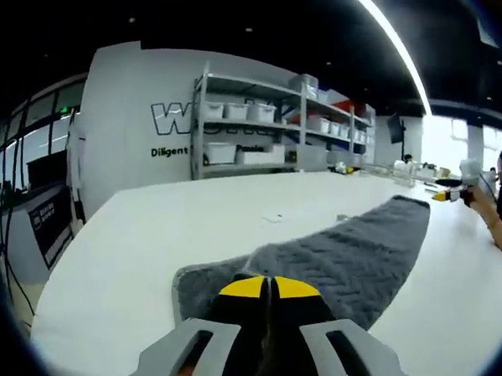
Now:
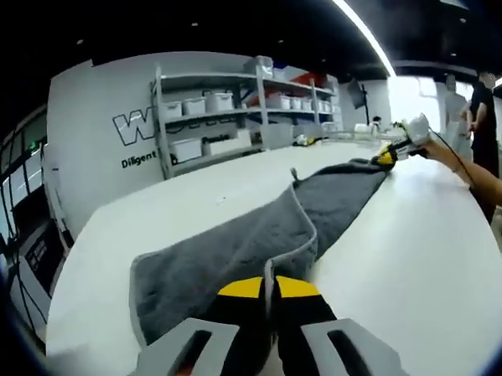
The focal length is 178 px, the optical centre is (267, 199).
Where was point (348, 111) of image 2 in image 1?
[383, 145]
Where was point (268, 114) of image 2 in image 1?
[306, 134]
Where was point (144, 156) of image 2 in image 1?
[175, 149]
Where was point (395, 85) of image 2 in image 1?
[430, 125]
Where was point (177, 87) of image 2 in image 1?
[220, 89]
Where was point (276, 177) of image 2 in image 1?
[325, 204]
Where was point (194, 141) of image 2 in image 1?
[229, 146]
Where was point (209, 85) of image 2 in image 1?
[252, 94]
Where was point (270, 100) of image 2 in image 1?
[310, 121]
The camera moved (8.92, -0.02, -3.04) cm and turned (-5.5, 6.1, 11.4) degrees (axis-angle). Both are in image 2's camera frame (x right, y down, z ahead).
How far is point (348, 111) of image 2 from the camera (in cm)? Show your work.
Same point in image 1: (383, 145)
Lens distortion: too large to triangulate
Estimated depth ≈ 480.9 cm
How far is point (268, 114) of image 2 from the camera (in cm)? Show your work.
Same point in image 1: (306, 134)
Lens distortion: too large to triangulate
Estimated depth ≈ 333.4 cm
